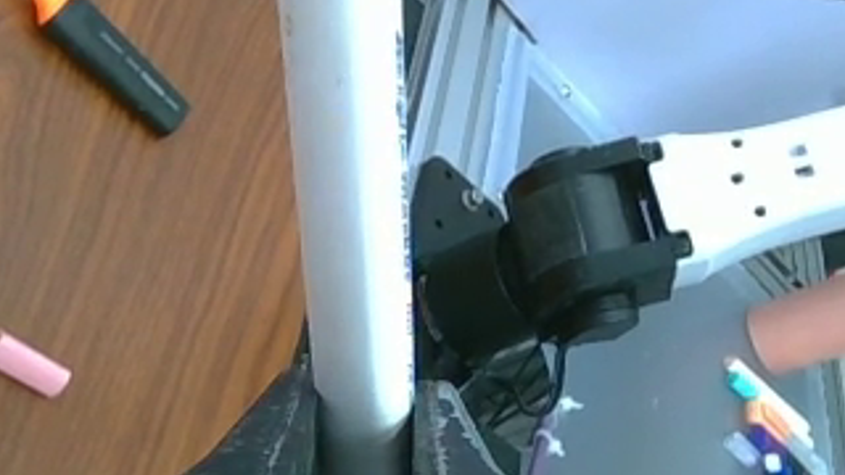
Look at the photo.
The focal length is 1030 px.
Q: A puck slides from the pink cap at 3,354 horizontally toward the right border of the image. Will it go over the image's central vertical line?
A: Yes.
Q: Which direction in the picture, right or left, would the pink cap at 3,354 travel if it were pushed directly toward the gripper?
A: Right.
